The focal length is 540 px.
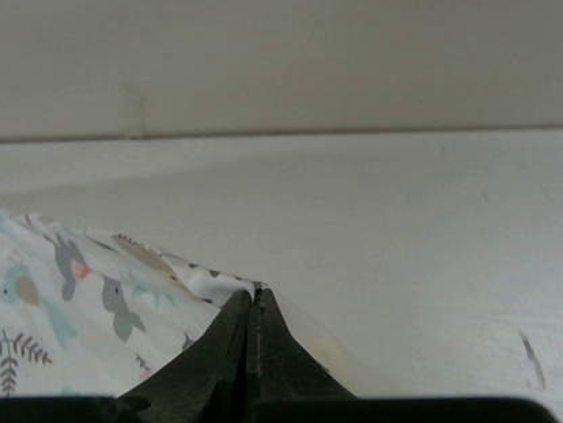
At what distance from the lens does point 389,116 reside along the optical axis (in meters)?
0.29

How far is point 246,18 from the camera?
0.786 ft

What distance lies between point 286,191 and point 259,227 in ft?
0.09

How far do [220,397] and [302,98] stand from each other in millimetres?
235

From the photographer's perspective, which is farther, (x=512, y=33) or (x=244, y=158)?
(x=244, y=158)

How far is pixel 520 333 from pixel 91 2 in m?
0.26

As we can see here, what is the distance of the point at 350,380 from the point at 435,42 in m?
0.17

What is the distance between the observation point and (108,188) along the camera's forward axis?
39.7 cm

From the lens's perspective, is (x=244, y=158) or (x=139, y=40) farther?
(x=244, y=158)

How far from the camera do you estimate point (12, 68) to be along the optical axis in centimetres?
32.4

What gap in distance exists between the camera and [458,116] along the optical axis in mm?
279

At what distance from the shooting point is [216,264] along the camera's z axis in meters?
0.34

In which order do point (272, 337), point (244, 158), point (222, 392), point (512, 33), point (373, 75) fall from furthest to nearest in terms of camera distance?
point (244, 158), point (373, 75), point (512, 33), point (272, 337), point (222, 392)

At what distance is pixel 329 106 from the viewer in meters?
0.30

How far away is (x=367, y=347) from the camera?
0.28 metres

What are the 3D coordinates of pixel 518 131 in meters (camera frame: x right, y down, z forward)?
(0.125, -0.042, 0.286)

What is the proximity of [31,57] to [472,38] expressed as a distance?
237mm

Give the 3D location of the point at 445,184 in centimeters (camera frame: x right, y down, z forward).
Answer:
(9.0, -1.5, 29.8)

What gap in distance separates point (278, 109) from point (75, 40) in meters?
0.11

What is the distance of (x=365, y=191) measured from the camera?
12.43 inches

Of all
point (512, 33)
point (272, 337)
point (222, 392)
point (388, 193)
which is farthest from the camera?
point (388, 193)

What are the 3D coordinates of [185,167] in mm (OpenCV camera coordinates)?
(-66, -30, 373)

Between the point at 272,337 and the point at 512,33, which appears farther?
the point at 512,33
